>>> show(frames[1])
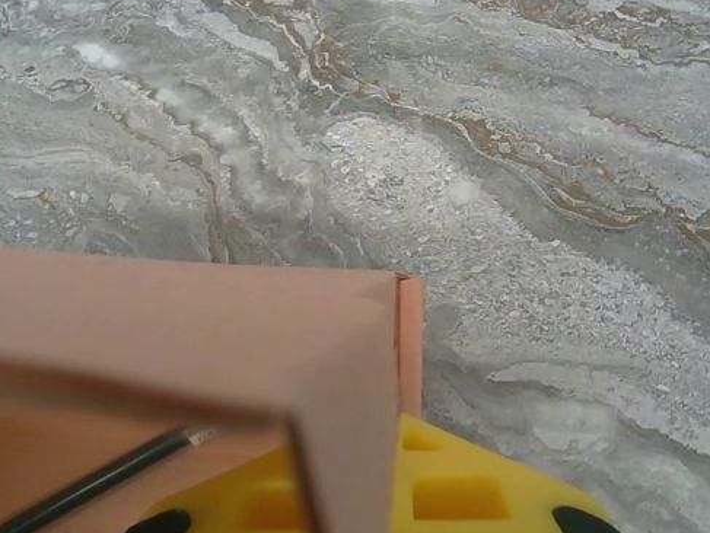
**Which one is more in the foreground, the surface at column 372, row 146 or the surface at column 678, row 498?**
The surface at column 678, row 498.

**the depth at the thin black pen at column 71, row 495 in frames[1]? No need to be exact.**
~174 mm.

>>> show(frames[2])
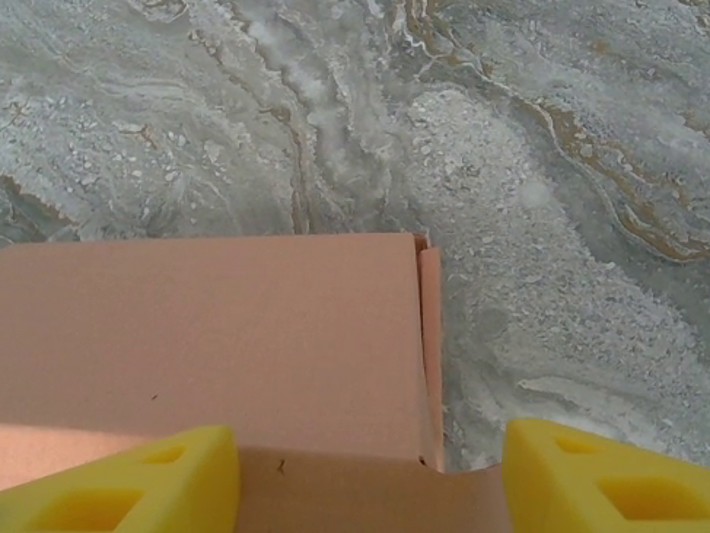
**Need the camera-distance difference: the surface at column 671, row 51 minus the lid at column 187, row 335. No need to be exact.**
~104 mm.

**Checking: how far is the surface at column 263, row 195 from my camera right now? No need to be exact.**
~240 mm.

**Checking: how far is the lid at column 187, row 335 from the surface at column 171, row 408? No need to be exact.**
~27 mm.

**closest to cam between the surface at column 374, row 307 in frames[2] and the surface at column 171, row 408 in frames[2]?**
The surface at column 171, row 408 in frames[2].

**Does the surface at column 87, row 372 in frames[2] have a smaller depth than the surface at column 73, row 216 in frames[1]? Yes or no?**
Yes.

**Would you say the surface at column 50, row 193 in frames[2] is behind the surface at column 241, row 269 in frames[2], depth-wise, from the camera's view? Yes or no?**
Yes.

